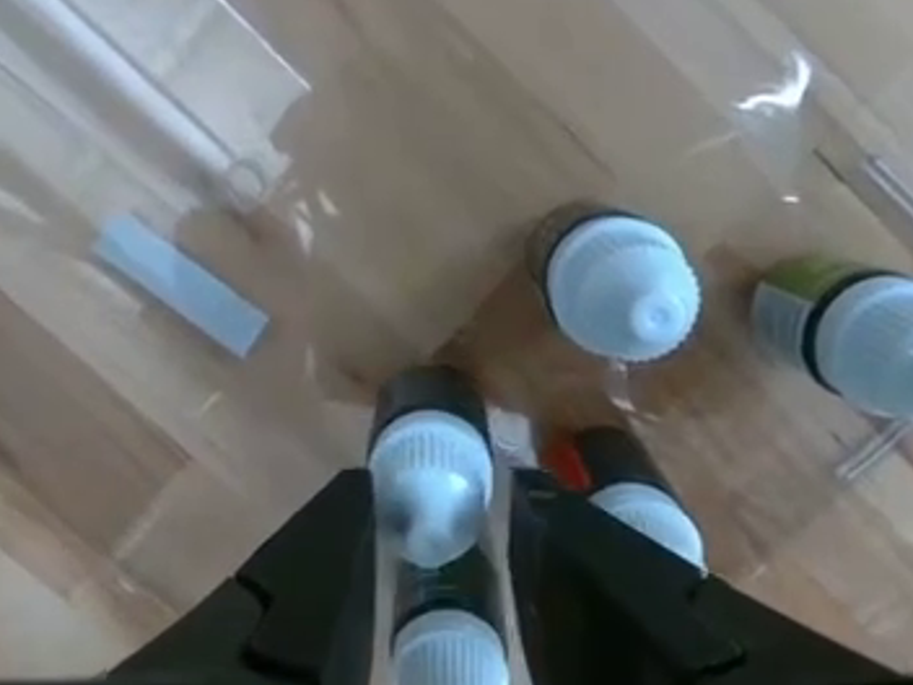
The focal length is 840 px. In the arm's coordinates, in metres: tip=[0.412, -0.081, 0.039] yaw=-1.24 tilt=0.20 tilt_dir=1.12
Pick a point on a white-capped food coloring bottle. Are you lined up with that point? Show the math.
White-capped food coloring bottle: pixel (429, 481)
Where the gripper would land: (450, 498)
Offset right in the image ≈ -0.002 m
Offset up in the image ≈ 0.005 m
Image right, in the arm's axes = (cos(yaw), sin(yaw)) = (cos(-1.24), sin(-1.24)) = (0.325, -0.946)
Image up, in the arm's axes = (-sin(yaw), cos(yaw)) = (0.946, 0.325)
Move = offset right × image right + offset up × image up = -0.002 × (0.325, -0.946) + 0.005 × (0.946, 0.325) = (0.004, 0.004) m
Target = tip + move = (0.412, -0.081) + (0.004, 0.004) = (0.416, -0.077) m
Length of the move = √(0.004² + 0.004²) = 0.006 m
Lined up (within 0.02 m)? 0.006 < 0.02, so yes
